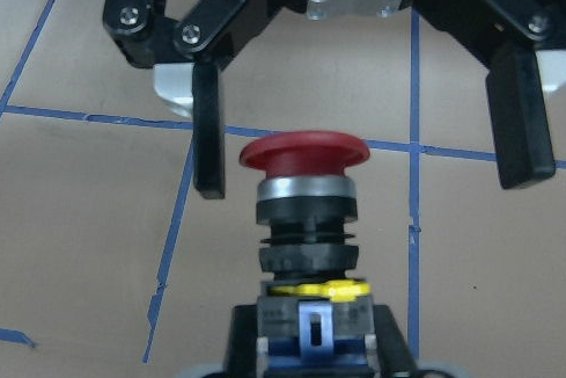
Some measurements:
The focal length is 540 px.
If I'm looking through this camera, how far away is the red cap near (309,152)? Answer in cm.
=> Approx. 14.6cm
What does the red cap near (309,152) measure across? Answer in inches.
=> Approx. 0.5in
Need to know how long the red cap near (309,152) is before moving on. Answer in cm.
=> Approx. 3.6cm
